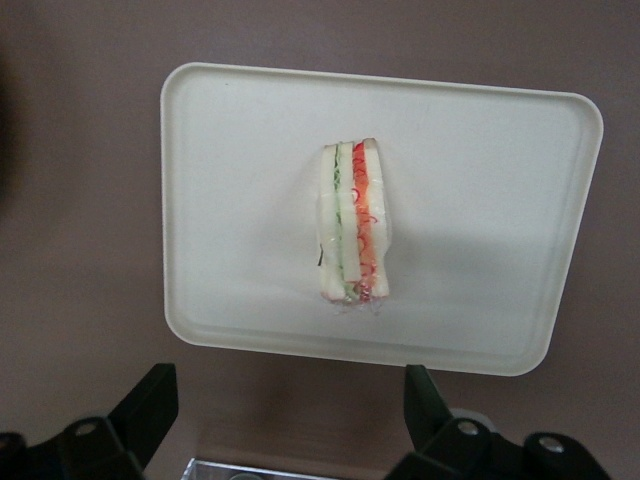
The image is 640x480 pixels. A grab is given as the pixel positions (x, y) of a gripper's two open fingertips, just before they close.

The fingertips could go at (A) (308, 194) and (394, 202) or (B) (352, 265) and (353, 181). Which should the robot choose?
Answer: A

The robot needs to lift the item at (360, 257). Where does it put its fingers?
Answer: [[310, 225], [395, 223]]

